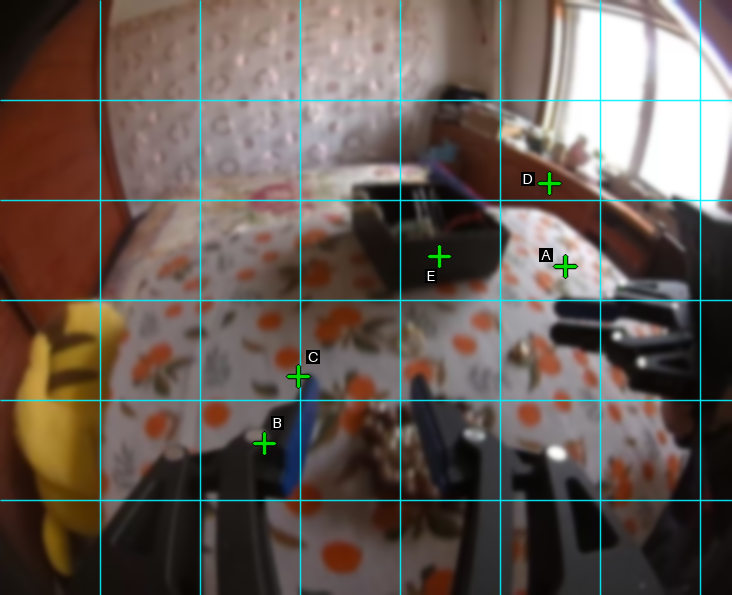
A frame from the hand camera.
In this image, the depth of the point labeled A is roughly 320 mm.
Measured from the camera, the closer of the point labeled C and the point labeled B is the point labeled B.
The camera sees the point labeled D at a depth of 1153 mm.
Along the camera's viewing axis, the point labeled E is 237 mm out.
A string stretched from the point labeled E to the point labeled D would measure 1443 mm.
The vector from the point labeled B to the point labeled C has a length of 119 mm.
